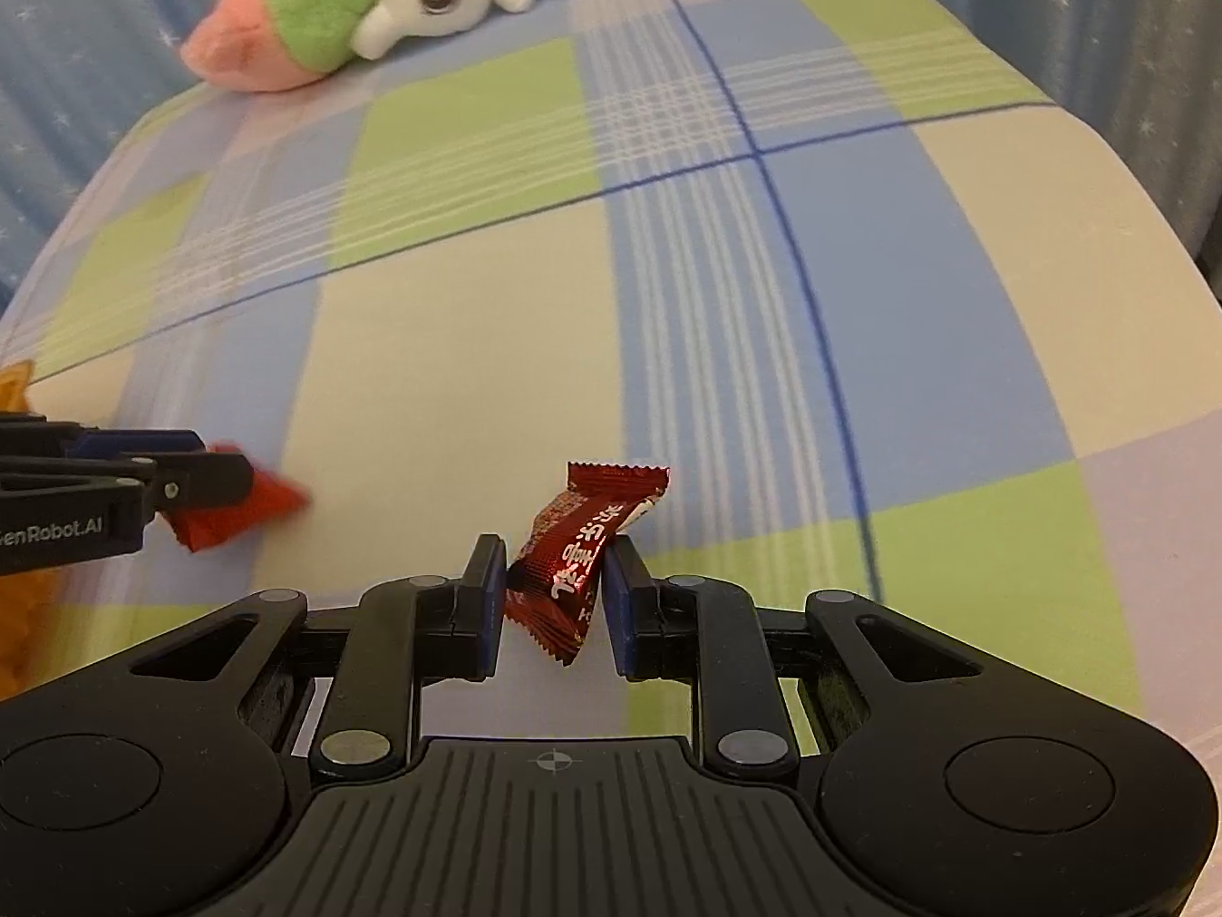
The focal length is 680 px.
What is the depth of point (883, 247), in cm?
23.3
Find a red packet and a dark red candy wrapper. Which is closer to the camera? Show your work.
Red packet: at (238, 510), depth ≈ 22.5 cm
Dark red candy wrapper: at (583, 546), depth ≈ 14.1 cm
Comparison: 14.1 < 22.5
Answer: dark red candy wrapper
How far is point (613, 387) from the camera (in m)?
0.239
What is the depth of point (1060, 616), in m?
0.143
